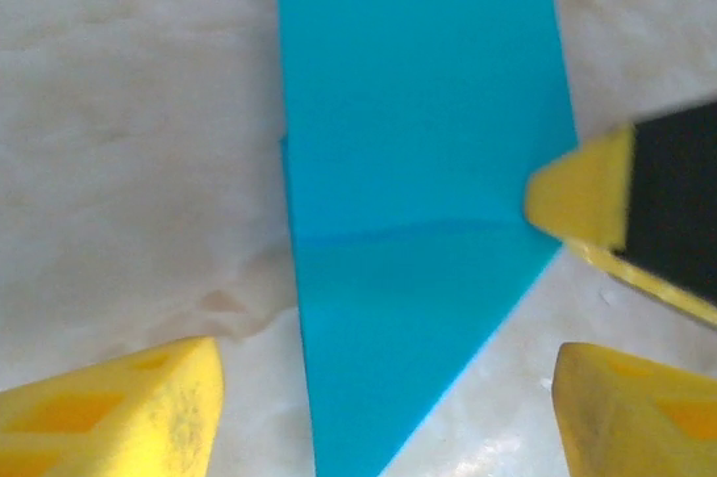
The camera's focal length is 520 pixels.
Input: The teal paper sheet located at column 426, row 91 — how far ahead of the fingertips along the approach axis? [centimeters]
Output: 10.2 centimeters.
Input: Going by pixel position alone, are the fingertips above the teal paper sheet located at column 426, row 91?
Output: No.
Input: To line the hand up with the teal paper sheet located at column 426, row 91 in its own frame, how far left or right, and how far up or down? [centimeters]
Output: Right by 1.3 centimeters, up by 2.1 centimeters.
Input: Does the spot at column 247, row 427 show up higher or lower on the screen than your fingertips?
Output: Lower.
